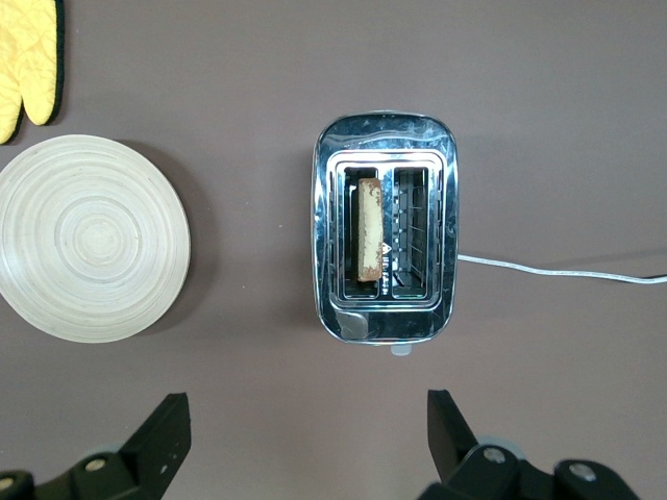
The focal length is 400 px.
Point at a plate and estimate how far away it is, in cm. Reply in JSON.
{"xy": [96, 234], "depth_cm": 59.1}
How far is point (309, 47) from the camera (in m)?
0.575
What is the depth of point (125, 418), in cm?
65.4
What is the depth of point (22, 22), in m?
0.565
